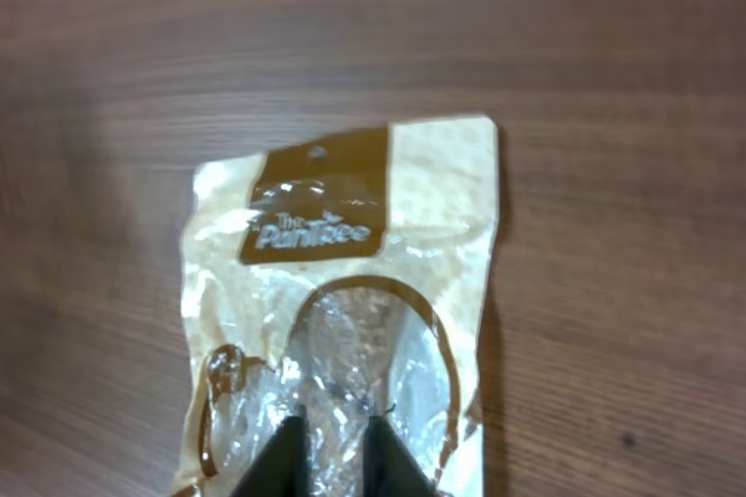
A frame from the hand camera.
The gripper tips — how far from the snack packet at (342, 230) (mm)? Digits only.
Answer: 134
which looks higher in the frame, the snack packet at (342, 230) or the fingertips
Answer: the snack packet at (342, 230)
